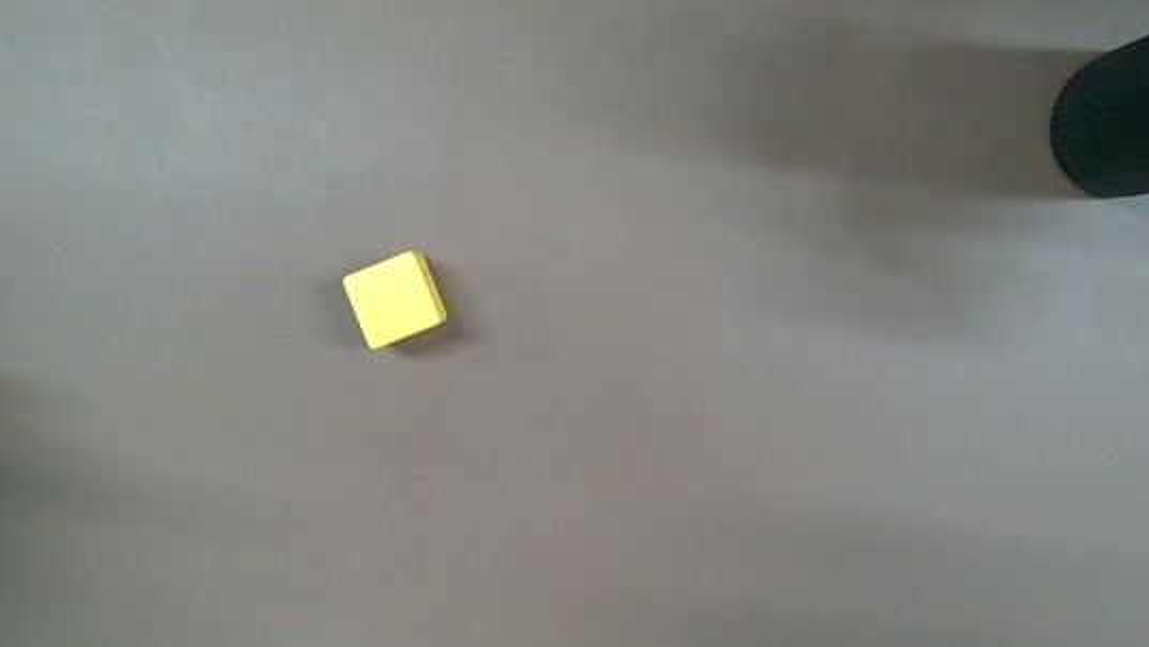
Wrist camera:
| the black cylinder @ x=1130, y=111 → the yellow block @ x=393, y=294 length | 43.6 cm. |
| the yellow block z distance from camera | 52.8 cm. |
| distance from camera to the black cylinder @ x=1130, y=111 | 46.0 cm. |
